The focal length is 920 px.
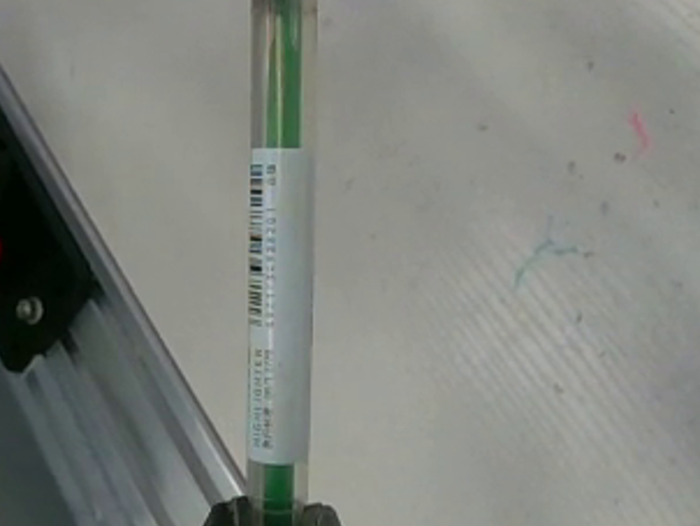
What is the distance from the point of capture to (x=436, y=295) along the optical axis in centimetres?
32.8

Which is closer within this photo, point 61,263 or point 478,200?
point 478,200

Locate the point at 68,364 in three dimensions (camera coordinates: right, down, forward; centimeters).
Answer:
(-13.6, 4.9, 43.0)

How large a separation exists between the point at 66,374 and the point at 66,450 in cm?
3.7

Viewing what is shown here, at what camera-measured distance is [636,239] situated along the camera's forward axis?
0.293 meters

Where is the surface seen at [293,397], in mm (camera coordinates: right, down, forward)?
(-9, 20, 136)

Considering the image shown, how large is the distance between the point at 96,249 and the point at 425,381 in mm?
188

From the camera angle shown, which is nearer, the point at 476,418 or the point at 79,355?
the point at 476,418

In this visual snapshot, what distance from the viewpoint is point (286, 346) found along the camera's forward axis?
0.137 metres

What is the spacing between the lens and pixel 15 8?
49.6cm

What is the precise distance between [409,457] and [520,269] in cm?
7.7

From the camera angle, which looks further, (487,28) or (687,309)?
(487,28)

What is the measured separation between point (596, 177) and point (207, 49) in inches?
7.49

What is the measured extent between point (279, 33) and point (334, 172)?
0.745 feet

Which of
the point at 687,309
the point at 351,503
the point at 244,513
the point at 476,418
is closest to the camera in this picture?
the point at 244,513

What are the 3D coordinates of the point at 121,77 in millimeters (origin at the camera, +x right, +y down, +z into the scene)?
(-110, -89, 439)

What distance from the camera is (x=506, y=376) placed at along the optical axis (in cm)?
31.0

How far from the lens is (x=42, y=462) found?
1.417 ft

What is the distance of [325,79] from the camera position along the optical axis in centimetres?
37.0

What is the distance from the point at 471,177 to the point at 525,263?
3.8cm

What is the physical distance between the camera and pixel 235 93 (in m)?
0.397

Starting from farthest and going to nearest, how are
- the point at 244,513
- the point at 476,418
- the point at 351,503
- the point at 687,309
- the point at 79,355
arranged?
the point at 79,355
the point at 351,503
the point at 476,418
the point at 687,309
the point at 244,513

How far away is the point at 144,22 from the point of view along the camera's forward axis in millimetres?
436
